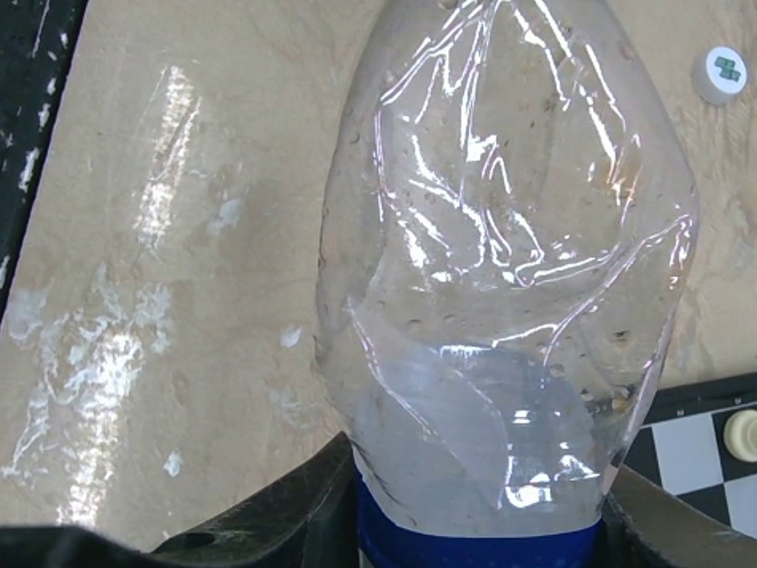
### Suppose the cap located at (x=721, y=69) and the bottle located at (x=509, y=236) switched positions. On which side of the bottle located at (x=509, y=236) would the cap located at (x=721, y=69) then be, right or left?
Left.

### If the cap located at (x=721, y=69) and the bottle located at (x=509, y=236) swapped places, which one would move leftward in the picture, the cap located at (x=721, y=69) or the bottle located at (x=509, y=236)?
The cap.

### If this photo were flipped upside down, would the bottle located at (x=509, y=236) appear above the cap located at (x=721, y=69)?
Yes.

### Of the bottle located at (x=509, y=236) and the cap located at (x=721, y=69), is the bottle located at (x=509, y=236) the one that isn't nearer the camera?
No.

